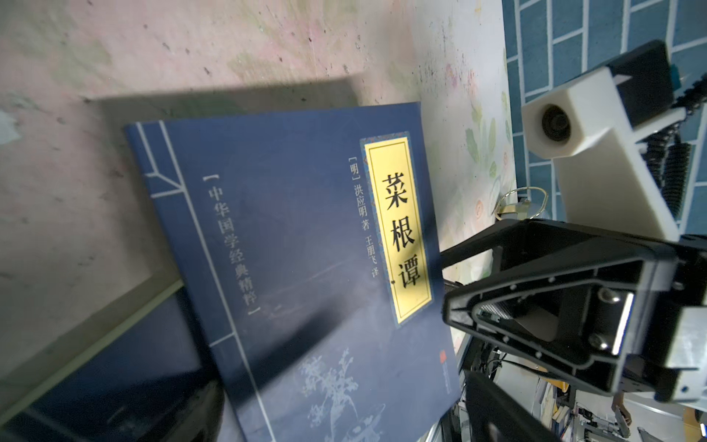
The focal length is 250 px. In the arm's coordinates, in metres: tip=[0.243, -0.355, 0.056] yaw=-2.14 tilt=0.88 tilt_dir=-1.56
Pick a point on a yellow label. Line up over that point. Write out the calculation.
Yellow label: at (386, 154)
Spot straight below the gripper: (316, 370)
Gap right in the image ≈ 0.040 m
Gap up in the image ≈ 0.091 m
Image right, in the arm's axes = (cos(yaw), sin(yaw)) = (cos(-2.14), sin(-2.14)) = (-0.539, -0.842)
Image up, in the arm's axes = (-sin(yaw), cos(yaw)) = (0.842, -0.539)
Move = gap right * image right + gap up * image up = 0.040 * (-0.539, -0.842) + 0.091 * (0.842, -0.539) = (0.055, -0.083) m
New position = tip + move = (0.243, -0.355) + (0.055, -0.083) = (0.298, -0.438) m
Length of the move = sqrt(0.055^2 + (-0.083)^2) = 0.100 m
Lined up before moving (within 0.02 m)? 0.100 >= 0.02, so no
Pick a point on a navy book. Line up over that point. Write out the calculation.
Navy book: at (293, 198)
Spot straight below the gripper: (316, 370)
Gap right in the image ≈ -0.009 m
Gap up in the image ≈ 0.066 m
Image right, in the arm's axes = (cos(yaw), sin(yaw)) = (cos(-2.14), sin(-2.14)) = (-0.539, -0.842)
Image up, in the arm's axes = (-sin(yaw), cos(yaw)) = (0.842, -0.539)
Move = gap right * image right + gap up * image up = -0.009 * (-0.539, -0.842) + 0.066 * (0.842, -0.539) = (0.060, -0.028) m
New position = tip + move = (0.243, -0.355) + (0.060, -0.028) = (0.303, -0.383) m
Length of the move = sqrt(0.060^2 + (-0.028)^2) = 0.066 m
Lined up before moving (within 0.02 m)? 0.066 >= 0.02, so no
